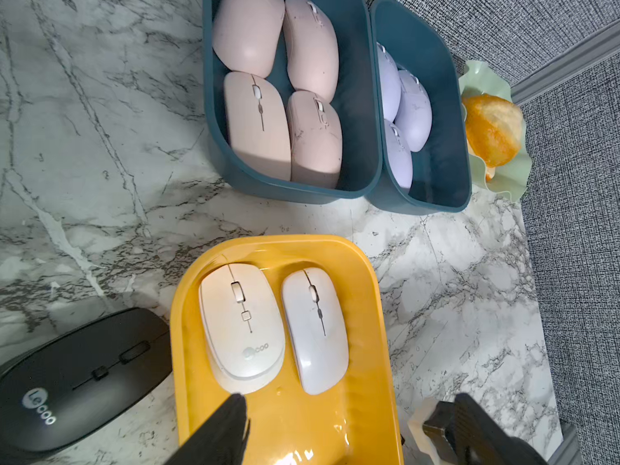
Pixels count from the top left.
Which side of the black mouse would you tap to send it away from the middle of the picture, left or right?
[A] right
[B] left
-> A
Looking at a transparency of this image from the side where it reads correctly, is the black mouse to the right or left?
[A] right
[B] left
-> B
